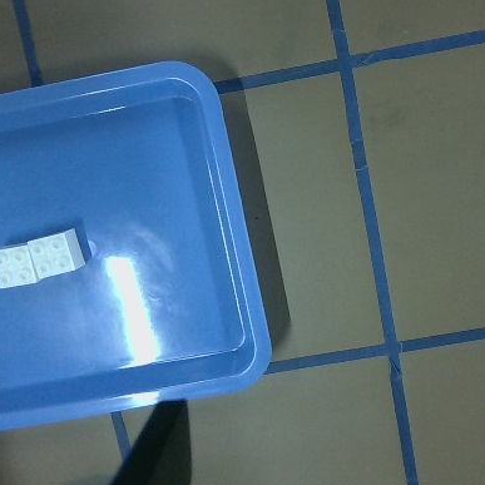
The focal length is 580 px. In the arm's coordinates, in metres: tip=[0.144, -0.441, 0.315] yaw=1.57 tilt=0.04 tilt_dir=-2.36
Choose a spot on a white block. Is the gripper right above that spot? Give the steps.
White block: pixel (57, 255)
Where the gripper would land: (347, 238)
Error right in the image ≈ -0.233 m
Error up in the image ≈ -0.007 m
Image right, in the arm's axes = (cos(yaw), sin(yaw)) = (cos(1.57), sin(1.57)) = (0.001, 1.000)
Image up, in the arm's axes = (-sin(yaw), cos(yaw)) = (-1.000, 0.001)
Move = error right × image right + error up × image up = -0.233 × (0.001, 1.000) + (-0.007) × (-1.000, 0.001) = (0.007, -0.233) m
Goal = tip + move = (0.144, -0.441) + (0.007, -0.233) = (0.151, -0.674) m
Distance to move = √(0.007² + (-0.233)²) = 0.233 m
Lined up (within 0.02 m)? 0.233 ≥ 0.02, so no
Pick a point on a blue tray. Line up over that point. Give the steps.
Blue tray: pixel (118, 156)
Where the gripper would land: (347, 238)
Error right in the image ≈ -0.185 m
Error up in the image ≈ 0.071 m
Image right, in the arm's axes = (cos(yaw), sin(yaw)) = (cos(1.57), sin(1.57)) = (0.001, 1.000)
Image up, in the arm's axes = (-sin(yaw), cos(yaw)) = (-1.000, 0.001)
Move = error right × image right + error up × image up = -0.185 × (0.001, 1.000) + 0.071 × (-1.000, 0.001) = (-0.071, -0.185) m
Goal = tip + move = (0.144, -0.441) + (-0.071, -0.185) = (0.073, -0.626) m
Distance to move = √((-0.071)² + (-0.185)²) = 0.198 m
Lined up to begin with (within 0.02 m)? 0.198 ≥ 0.02, so no
